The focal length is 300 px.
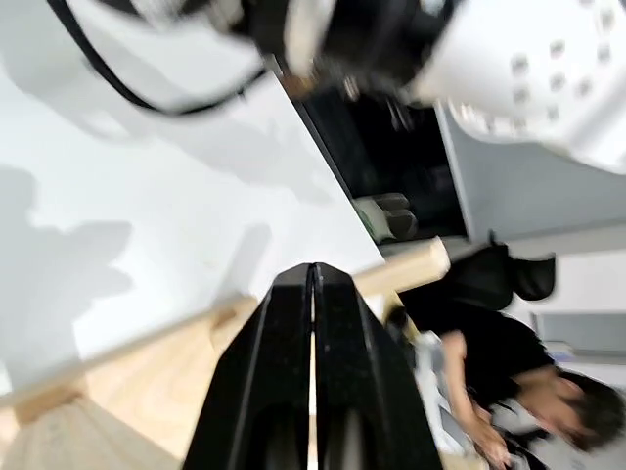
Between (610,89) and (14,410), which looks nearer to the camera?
(610,89)

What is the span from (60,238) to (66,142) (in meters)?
0.08

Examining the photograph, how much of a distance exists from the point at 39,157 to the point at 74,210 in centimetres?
4.4

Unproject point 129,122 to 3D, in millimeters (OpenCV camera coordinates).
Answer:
(-170, -122, 277)

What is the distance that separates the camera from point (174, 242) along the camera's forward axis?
29.4cm

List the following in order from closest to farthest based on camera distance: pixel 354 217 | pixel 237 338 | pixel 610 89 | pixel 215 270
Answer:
pixel 237 338, pixel 610 89, pixel 215 270, pixel 354 217

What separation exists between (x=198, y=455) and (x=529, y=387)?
122.0 cm

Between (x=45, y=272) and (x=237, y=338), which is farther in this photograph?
(x=45, y=272)

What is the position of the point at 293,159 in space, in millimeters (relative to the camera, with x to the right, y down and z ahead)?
(-29, -147, 462)

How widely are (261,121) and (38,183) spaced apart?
0.27 m

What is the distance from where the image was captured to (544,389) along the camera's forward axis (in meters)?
0.93

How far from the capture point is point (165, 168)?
0.30m

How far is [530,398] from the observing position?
938 mm

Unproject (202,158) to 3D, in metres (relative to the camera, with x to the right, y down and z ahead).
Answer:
(-0.123, -0.107, 0.333)

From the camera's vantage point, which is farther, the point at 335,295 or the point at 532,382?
the point at 532,382

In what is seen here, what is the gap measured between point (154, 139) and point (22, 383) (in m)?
0.23

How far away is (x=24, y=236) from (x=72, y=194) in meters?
0.05

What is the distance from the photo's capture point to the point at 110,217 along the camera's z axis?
25.4cm

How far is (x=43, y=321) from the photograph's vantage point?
0.691ft

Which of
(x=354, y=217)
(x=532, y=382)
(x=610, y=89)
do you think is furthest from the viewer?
(x=532, y=382)

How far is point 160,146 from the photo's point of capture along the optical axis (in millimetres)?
298

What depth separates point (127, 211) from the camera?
0.27 m

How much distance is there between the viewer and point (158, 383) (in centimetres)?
26.6
